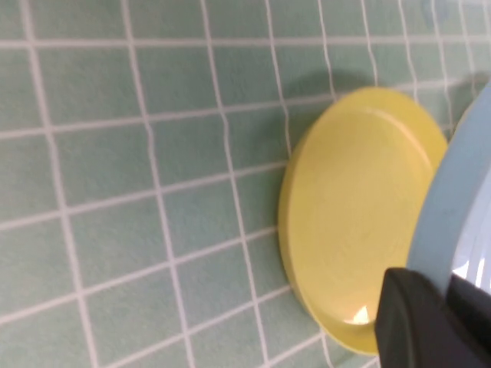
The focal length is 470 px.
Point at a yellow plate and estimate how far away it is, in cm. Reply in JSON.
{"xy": [353, 215], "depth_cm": 34.7}
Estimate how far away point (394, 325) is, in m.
0.102
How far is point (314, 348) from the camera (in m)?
0.314
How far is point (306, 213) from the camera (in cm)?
32.3
